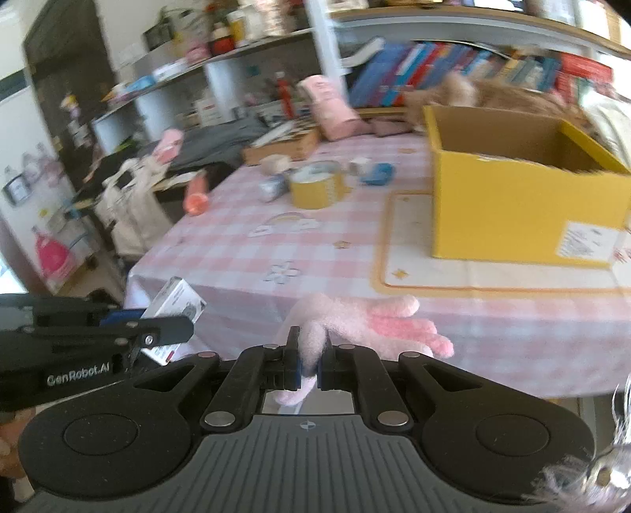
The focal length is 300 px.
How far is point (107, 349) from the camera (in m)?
0.11
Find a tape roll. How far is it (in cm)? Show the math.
Position in the image: (316, 186)
Edges: (290, 190), (343, 180)
Span in pixels = √((343 − 290)² + (190 − 180)²) = 54 px
Physical span ≈ 7.9 cm
Depth = focal length × physical span ÷ span in pixels = 300 × 7.9 ÷ 54 = 43.9 cm
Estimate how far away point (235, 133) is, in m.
0.68
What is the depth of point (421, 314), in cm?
24.6
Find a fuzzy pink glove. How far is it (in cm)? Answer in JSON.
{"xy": [378, 324], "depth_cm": 15.1}
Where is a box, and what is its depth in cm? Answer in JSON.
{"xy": [522, 188], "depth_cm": 20.3}
